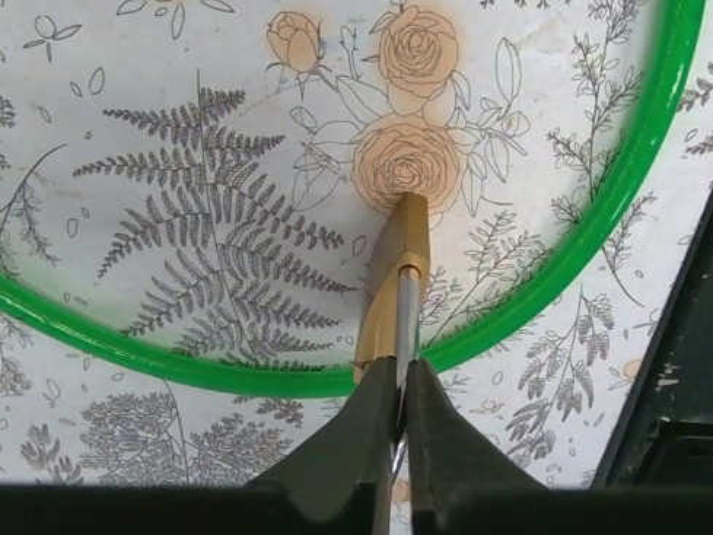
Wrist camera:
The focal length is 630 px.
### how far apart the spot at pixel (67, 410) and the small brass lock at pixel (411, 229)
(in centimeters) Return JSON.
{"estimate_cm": 19.3}

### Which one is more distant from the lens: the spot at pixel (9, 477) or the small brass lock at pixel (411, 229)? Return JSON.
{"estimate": "spot at pixel (9, 477)"}

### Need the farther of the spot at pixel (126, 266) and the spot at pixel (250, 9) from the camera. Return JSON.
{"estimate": "spot at pixel (126, 266)"}

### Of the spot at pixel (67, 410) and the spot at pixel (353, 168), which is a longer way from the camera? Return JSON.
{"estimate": "spot at pixel (67, 410)"}

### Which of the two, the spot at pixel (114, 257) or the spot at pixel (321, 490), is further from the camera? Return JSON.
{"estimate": "spot at pixel (114, 257)"}

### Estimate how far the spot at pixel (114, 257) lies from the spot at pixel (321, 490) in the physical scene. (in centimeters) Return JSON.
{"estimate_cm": 20.5}

